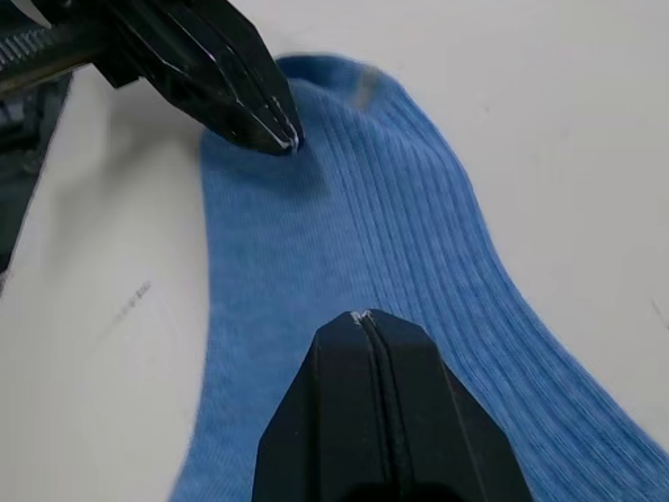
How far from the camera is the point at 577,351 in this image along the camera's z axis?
10.8cm

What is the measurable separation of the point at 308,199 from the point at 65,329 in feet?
0.25

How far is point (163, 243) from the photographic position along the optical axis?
0.15 m

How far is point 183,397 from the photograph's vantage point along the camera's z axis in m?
0.12

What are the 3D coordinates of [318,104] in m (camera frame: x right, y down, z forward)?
(-0.005, -0.049, 0.174)

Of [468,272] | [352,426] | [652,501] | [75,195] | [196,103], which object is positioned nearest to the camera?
[352,426]

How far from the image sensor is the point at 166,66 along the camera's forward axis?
14.5cm

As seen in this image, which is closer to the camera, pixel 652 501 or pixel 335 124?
pixel 652 501

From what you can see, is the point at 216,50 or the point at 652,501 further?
the point at 216,50

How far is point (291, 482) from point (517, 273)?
8.5 cm

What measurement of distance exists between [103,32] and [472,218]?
0.433 ft

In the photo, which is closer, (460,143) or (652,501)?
(652,501)

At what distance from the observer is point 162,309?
5.33 inches

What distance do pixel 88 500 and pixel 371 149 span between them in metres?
0.12

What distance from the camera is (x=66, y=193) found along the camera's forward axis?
181 millimetres

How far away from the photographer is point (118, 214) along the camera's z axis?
0.17m

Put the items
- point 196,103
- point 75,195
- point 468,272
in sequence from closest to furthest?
point 468,272 < point 196,103 < point 75,195

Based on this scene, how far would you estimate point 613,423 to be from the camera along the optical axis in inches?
3.82

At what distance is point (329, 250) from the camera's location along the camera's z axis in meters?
0.13

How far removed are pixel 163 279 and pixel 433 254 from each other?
0.07m

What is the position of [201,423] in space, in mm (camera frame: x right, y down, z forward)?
(-29, 37, 109)

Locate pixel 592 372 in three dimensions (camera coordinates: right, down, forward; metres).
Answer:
(0.052, 0.025, 0.104)

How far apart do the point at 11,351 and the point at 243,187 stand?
0.261 ft
